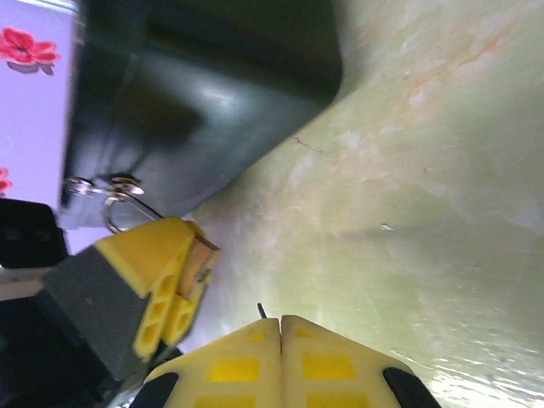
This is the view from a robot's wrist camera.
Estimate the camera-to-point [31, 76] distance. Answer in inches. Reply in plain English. 25.1 inches from the camera.
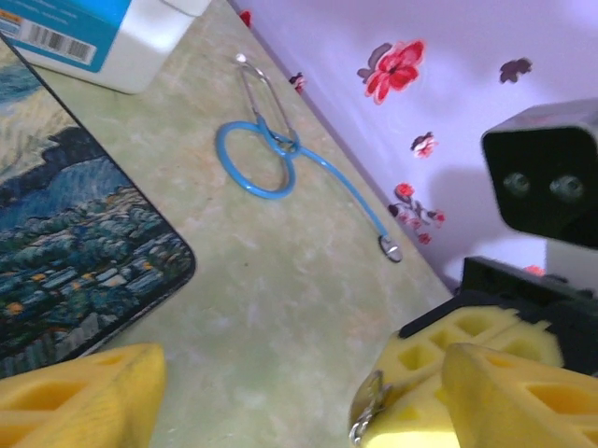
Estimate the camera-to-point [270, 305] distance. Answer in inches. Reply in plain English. 12.5 inches from the camera.
